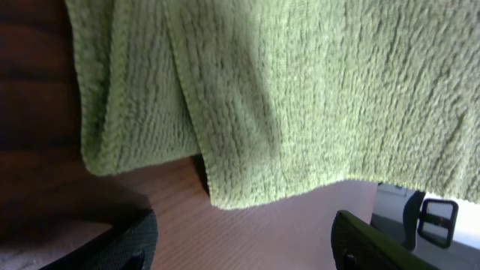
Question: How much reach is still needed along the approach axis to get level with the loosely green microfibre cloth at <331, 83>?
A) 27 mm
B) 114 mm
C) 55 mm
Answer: C

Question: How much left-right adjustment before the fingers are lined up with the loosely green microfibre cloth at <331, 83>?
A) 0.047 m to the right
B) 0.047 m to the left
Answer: A

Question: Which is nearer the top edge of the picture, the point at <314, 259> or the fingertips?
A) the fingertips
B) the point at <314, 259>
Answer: A

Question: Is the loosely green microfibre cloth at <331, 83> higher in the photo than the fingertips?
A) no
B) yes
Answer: B

